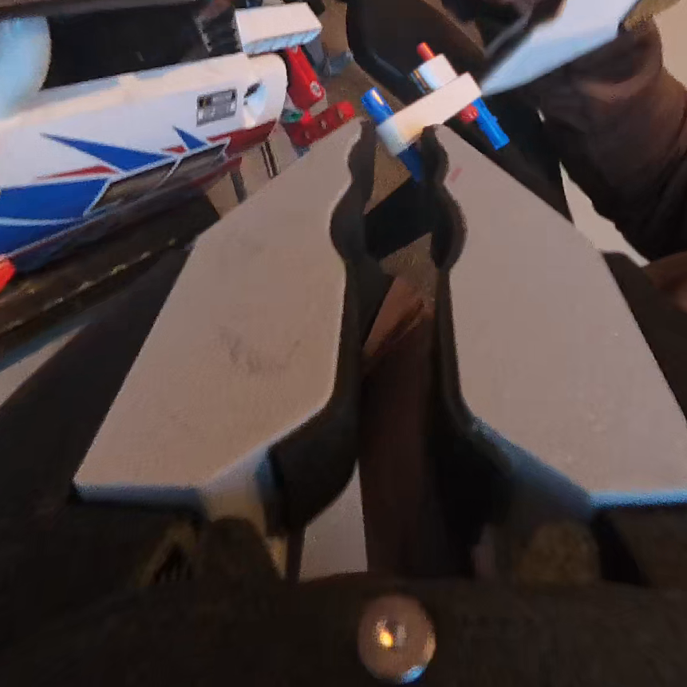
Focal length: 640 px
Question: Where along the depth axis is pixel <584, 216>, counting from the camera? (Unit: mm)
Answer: 2263 mm

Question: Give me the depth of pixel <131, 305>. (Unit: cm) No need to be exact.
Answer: 9 cm

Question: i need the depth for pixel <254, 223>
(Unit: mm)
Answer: 100 mm

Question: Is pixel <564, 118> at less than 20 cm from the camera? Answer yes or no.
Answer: no

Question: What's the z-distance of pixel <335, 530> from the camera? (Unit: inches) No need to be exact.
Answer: 7 in

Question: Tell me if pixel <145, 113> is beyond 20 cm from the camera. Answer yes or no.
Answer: no

